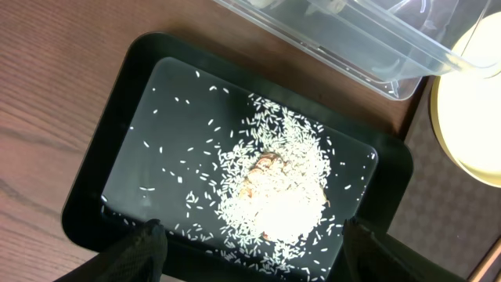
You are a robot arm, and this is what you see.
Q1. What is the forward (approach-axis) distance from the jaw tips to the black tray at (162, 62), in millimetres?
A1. about 176mm

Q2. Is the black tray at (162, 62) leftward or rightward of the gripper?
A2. left

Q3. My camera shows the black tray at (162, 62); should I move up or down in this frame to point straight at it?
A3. up

